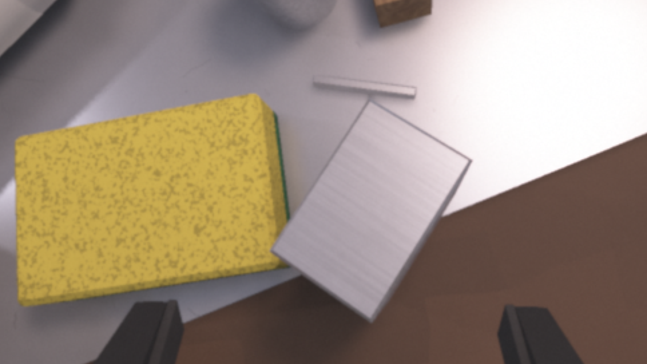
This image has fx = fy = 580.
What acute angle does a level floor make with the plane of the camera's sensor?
12 deg.
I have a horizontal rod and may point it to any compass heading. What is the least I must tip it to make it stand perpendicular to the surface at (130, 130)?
90 deg.
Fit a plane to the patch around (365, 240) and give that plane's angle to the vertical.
90 deg.
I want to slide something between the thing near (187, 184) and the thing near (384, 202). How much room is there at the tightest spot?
9 mm.
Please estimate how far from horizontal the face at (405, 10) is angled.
90 deg.
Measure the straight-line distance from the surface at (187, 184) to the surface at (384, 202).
80 mm.
